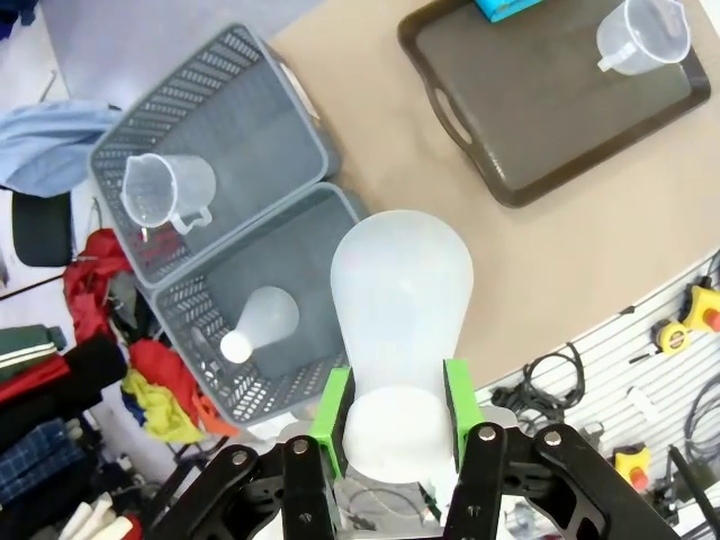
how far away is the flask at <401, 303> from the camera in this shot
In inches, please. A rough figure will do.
roughly 7 inches
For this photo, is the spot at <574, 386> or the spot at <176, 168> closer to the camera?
the spot at <176, 168>
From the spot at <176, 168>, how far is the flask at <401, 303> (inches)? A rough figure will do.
roughly 16 inches
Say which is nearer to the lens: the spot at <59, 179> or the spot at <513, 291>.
the spot at <513, 291>
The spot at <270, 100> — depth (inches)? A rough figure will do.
roughly 21 inches
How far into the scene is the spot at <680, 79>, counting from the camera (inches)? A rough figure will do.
roughly 16 inches
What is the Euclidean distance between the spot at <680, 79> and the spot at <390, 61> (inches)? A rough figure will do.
roughly 17 inches
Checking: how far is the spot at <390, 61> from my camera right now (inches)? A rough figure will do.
roughly 19 inches
